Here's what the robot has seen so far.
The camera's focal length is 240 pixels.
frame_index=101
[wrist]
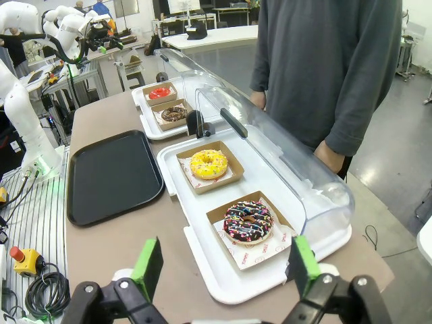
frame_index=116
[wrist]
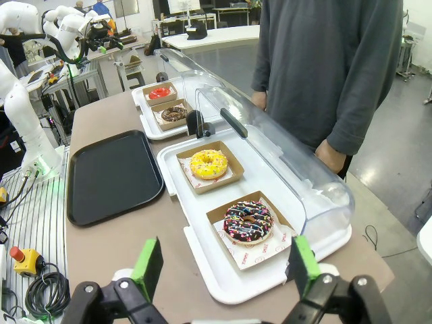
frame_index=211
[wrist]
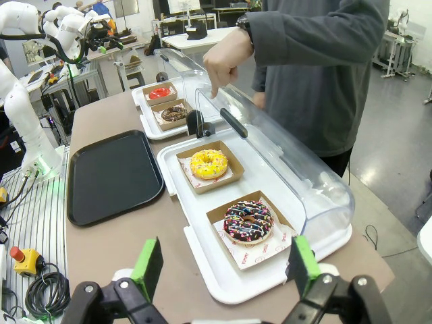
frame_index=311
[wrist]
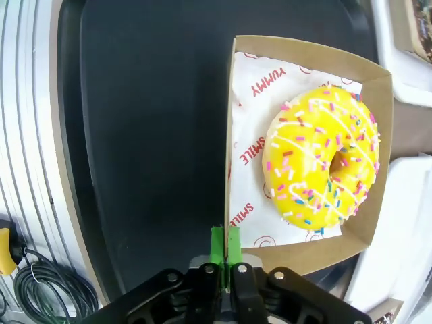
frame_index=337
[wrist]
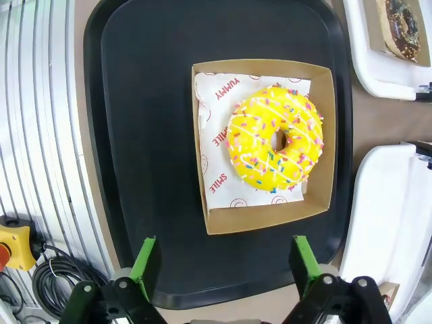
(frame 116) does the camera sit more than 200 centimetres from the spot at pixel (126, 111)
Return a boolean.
False
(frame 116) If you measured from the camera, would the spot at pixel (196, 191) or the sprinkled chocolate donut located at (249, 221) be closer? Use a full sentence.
Depth-wise, of the spot at pixel (196, 191) and the sprinkled chocolate donut located at (249, 221), the nearer is the sprinkled chocolate donut located at (249, 221).
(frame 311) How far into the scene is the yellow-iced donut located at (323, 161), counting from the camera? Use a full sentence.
The distance from the camera to the yellow-iced donut located at (323, 161) is 13.0 centimetres.
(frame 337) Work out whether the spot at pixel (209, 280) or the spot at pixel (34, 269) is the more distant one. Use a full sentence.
In terms of distance to the camera, between the spot at pixel (209, 280) and the spot at pixel (34, 269) the larger belongs to the spot at pixel (34, 269).
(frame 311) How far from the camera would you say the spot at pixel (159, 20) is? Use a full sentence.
Along the camera's viewing axis, the spot at pixel (159, 20) is 15.0 centimetres out.
